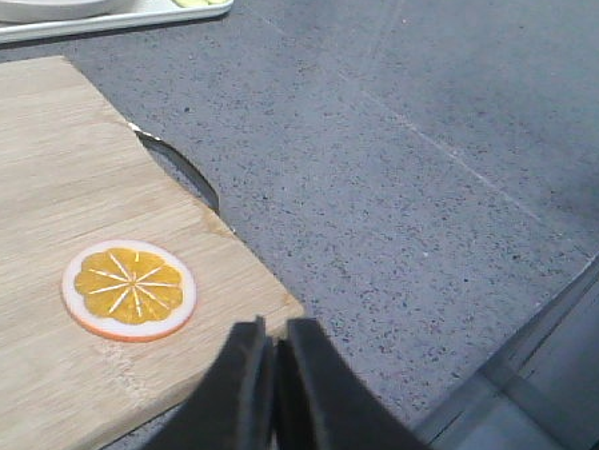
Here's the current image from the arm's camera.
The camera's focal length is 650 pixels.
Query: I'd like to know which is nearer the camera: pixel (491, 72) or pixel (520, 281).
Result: I'd say pixel (520, 281).
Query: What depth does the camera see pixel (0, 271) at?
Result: Pixel (0, 271) sits about 281 mm away.
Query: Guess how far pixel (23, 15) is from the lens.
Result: It's 429 mm away.
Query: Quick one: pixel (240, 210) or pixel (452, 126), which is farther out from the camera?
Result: Pixel (452, 126), it's more distant.
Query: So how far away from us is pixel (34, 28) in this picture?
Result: Depth: 433 mm.
